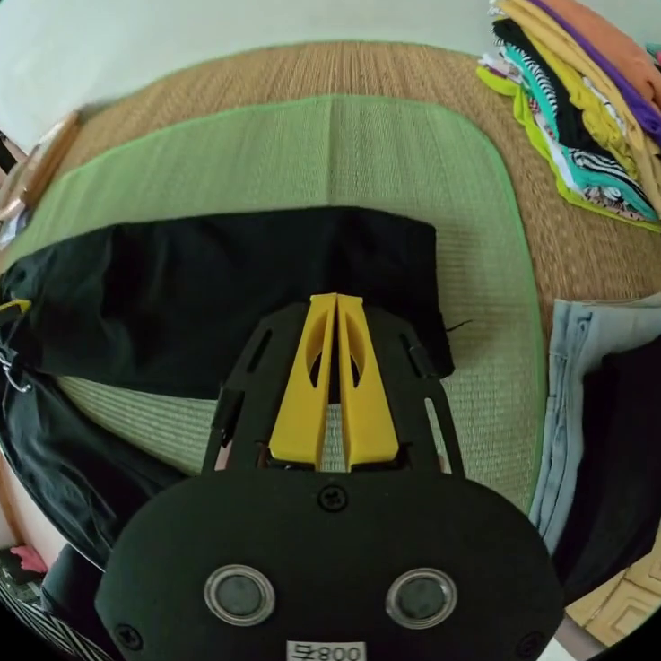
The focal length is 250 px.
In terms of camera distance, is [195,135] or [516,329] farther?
[195,135]

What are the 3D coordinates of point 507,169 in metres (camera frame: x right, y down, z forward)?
(0.249, -0.221, 0.256)

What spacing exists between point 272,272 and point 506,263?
25.5 centimetres

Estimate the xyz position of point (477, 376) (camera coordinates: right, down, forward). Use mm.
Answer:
(142, 47, 221)

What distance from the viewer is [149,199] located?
0.967 feet

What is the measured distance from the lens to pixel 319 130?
0.933 feet

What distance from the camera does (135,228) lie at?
27.8 cm

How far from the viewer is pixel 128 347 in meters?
0.244

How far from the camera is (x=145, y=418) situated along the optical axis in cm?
24.5

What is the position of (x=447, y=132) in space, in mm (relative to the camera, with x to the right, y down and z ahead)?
(170, -281, 270)

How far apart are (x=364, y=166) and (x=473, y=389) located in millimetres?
280

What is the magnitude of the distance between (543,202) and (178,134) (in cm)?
59.9

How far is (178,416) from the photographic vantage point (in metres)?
0.242

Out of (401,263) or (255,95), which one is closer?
(401,263)

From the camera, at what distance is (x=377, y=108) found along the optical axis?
285 millimetres

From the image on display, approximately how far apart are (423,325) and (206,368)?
212 mm

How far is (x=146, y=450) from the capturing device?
239 mm

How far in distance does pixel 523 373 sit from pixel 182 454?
37.1 centimetres

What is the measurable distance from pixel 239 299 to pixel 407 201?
0.699 feet

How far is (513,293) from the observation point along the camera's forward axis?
9.04 inches

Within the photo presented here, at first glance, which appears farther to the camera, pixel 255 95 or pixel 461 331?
pixel 255 95
